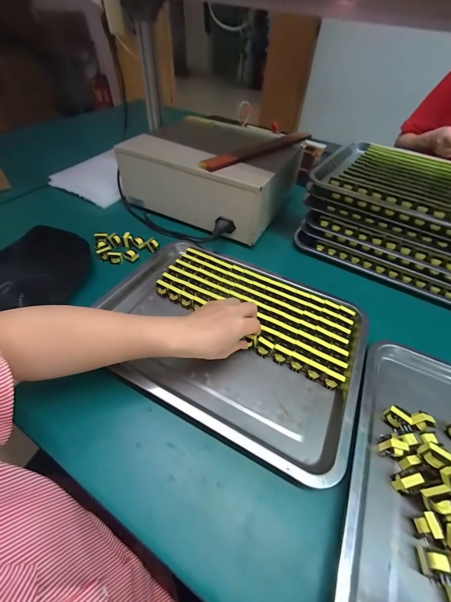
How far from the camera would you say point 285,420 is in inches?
12.40

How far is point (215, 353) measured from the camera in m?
0.310

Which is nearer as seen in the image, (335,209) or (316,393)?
(316,393)

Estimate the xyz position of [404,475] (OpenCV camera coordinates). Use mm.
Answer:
(188, 184, 269)

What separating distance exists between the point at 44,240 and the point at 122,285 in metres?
0.144

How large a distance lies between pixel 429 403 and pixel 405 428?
0.087 meters

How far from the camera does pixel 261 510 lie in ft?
0.841

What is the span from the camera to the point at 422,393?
36.1 centimetres

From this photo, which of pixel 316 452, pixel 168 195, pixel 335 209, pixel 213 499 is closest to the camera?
pixel 213 499

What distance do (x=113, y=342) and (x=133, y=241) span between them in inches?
11.80

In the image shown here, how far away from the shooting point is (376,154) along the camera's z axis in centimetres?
54.4

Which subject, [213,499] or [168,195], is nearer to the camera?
[213,499]

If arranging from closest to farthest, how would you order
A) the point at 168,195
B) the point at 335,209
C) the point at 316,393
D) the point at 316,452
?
the point at 316,452, the point at 316,393, the point at 335,209, the point at 168,195

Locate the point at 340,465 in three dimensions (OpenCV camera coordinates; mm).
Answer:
(121, 174, 270)

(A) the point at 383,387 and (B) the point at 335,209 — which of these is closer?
(A) the point at 383,387

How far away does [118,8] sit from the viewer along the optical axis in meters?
0.519

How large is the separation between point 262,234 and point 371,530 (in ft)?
1.635

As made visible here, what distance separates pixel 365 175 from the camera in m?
0.490

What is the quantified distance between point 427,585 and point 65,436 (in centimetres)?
38.1

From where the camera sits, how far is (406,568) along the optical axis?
0.772ft

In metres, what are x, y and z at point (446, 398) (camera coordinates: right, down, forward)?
(0.307, 0.135, 0.355)

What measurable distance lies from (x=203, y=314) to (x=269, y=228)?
357 mm

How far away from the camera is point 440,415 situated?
13.58 inches
